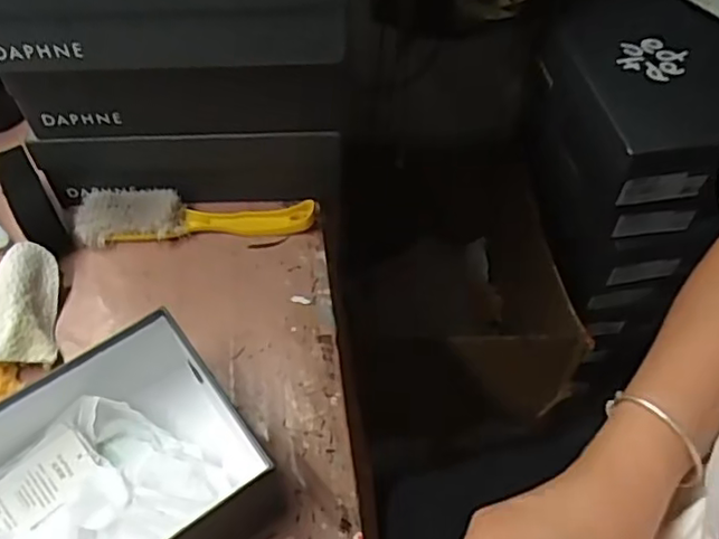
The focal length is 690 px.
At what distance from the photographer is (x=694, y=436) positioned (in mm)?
369

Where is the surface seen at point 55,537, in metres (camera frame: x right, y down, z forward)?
(-0.218, 0.190, 0.481)

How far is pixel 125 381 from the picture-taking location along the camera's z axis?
561 millimetres

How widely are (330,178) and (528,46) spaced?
45.8 centimetres

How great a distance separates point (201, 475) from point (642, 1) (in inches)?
31.89

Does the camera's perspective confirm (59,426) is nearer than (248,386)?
Yes

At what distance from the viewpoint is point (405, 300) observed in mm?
1307

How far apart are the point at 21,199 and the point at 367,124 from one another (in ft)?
1.664

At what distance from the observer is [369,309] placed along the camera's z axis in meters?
1.309

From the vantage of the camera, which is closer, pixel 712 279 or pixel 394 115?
pixel 712 279

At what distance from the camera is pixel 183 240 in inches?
25.99

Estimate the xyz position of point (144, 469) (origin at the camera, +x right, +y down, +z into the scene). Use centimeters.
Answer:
(-16.4, 15.0, 51.5)

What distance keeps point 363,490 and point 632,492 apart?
26.7 centimetres

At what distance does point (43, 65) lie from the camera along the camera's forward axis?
1.707 ft

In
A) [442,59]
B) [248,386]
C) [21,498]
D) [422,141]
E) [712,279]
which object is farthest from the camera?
[422,141]

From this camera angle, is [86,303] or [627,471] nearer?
[627,471]

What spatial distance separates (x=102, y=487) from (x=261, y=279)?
23.9 centimetres

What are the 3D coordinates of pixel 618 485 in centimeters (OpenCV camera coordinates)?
(12.4, 10.4, 35.2)

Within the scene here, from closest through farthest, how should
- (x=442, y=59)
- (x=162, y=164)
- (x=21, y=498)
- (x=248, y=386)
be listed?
(x=21, y=498) < (x=248, y=386) < (x=162, y=164) < (x=442, y=59)

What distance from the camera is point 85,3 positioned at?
0.474 m

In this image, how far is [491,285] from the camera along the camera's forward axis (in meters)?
1.322

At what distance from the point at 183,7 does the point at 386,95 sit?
0.507 metres

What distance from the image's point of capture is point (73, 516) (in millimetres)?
480
